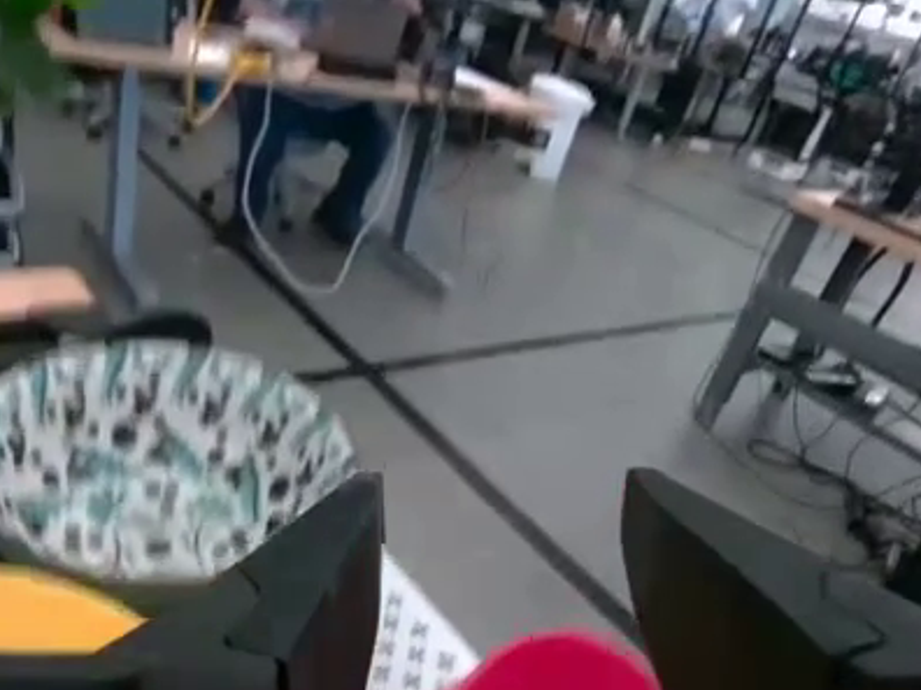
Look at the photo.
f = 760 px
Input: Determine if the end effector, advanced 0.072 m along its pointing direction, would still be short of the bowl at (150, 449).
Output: yes
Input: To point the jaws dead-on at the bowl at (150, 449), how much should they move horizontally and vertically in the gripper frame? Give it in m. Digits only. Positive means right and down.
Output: (-0.115, 0.071)
